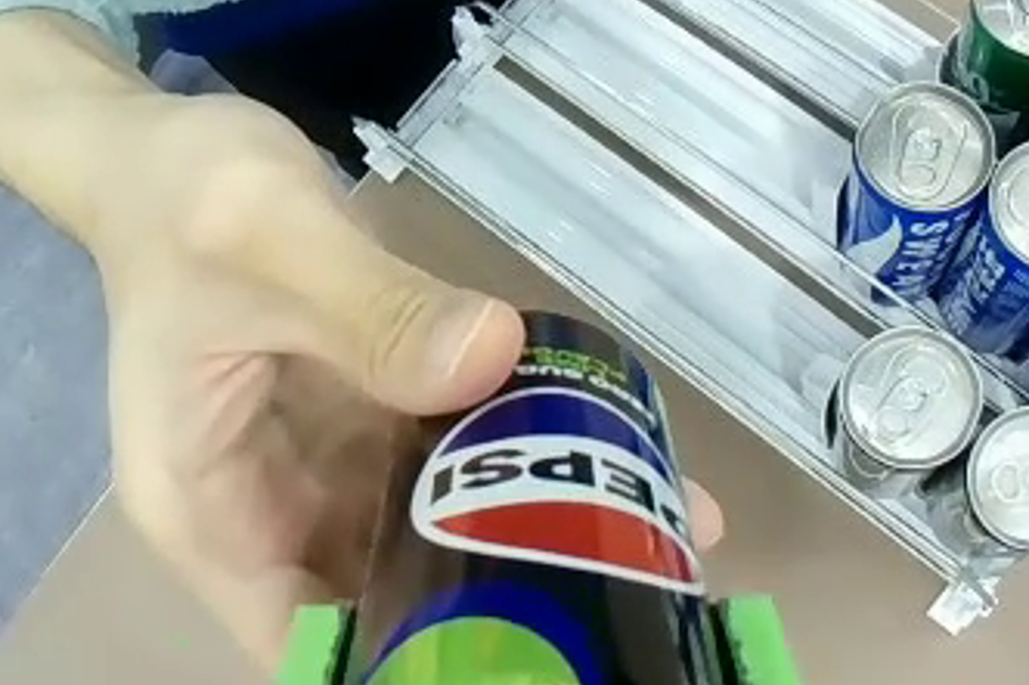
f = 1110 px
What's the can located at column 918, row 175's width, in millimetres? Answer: 50
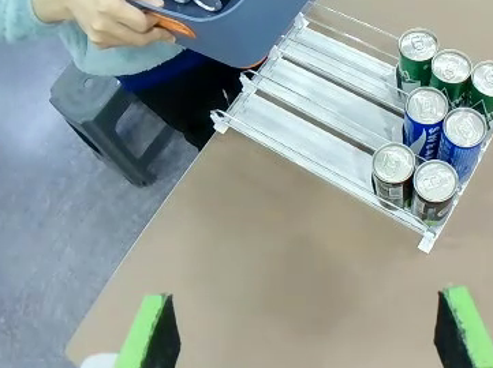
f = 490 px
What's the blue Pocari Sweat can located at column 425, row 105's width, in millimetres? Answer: 47
